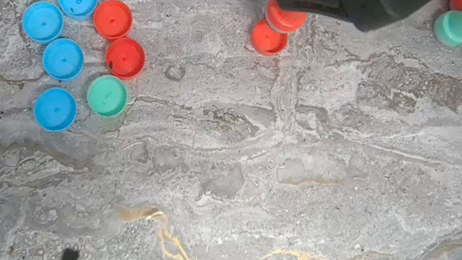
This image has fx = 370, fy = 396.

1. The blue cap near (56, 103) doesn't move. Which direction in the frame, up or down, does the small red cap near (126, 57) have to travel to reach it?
down
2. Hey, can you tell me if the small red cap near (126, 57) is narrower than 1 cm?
no
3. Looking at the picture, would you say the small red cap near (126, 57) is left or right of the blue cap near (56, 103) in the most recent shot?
right
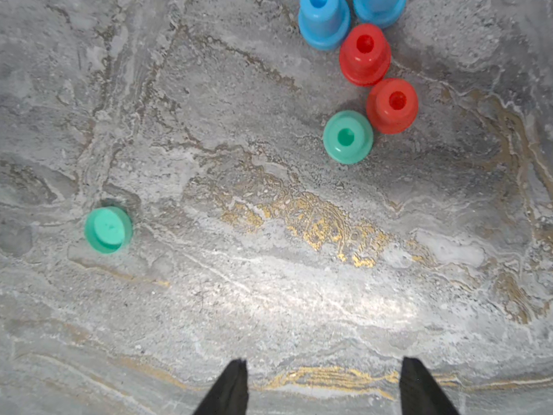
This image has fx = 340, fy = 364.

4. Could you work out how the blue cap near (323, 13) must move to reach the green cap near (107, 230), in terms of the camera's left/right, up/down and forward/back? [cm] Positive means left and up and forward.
(+13.1, -9.4, +5.9)
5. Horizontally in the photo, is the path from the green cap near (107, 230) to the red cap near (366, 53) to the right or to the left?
right
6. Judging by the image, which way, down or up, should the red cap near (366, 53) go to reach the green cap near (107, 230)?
down
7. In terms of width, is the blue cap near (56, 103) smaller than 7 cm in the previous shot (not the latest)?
yes
